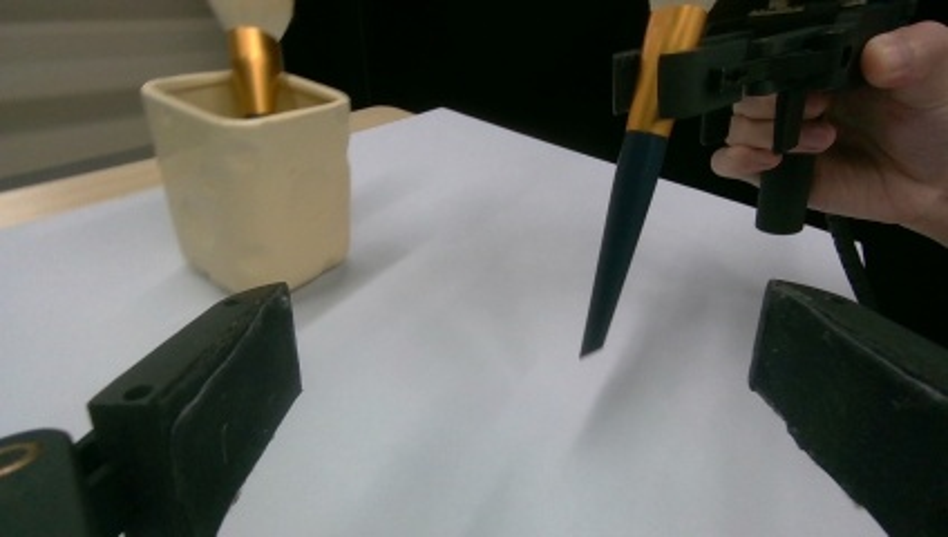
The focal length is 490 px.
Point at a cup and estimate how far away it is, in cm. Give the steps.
Pixel: (253, 177)
Edge pixels: (164, 186), (349, 172)
Size in the image = √((349 − 164)² + (186 − 172)²) = 186 px
Real size ≈ 9.7 cm
Depth = focal length × real size ÷ size in the image = 490 × 9.7 ÷ 186 = 25.6 cm
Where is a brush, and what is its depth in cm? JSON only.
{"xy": [631, 191], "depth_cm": 18.9}
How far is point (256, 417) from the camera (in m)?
0.076
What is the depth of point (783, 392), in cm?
8.3
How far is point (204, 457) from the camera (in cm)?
6.3
